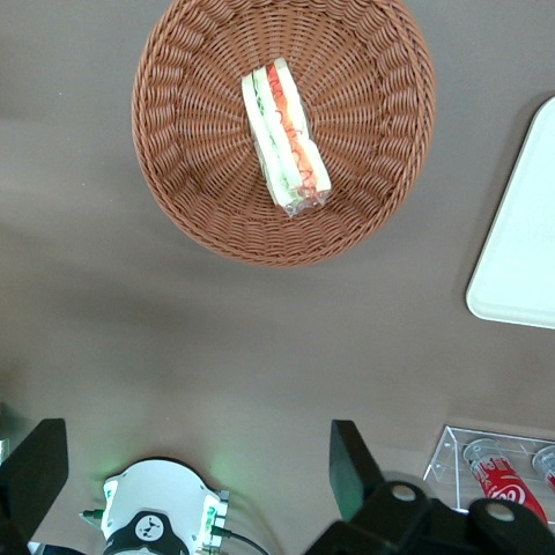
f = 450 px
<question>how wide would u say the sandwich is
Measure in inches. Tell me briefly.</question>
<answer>2.0 inches wide.</answer>
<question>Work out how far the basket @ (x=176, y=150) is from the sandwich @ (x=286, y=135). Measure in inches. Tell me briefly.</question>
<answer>5.5 inches or so.</answer>
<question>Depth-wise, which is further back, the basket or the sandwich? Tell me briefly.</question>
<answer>The basket.</answer>
